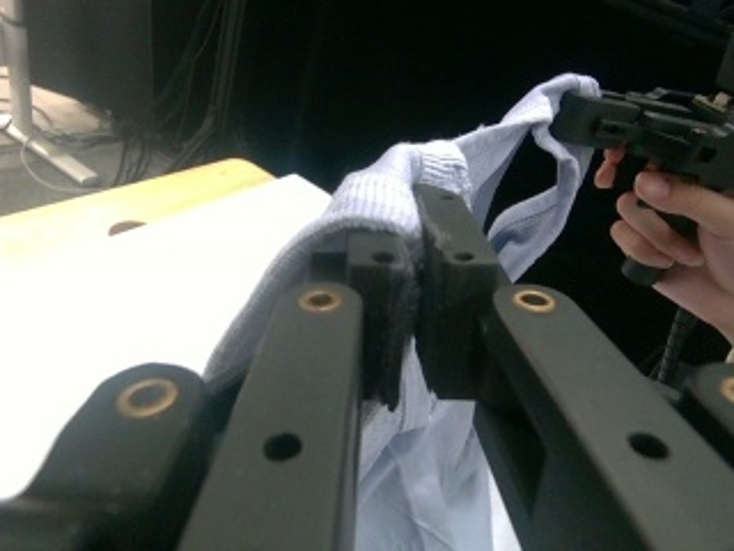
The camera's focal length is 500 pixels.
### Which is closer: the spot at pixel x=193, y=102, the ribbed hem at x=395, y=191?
the ribbed hem at x=395, y=191

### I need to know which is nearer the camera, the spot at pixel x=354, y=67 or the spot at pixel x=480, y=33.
the spot at pixel x=480, y=33

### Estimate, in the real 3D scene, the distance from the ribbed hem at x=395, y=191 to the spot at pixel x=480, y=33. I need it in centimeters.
126.0 centimetres

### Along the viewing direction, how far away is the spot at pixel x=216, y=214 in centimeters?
55.6 centimetres

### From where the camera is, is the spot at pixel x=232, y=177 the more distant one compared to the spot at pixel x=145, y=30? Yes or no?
no

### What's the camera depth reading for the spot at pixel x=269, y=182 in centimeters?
70.4 centimetres

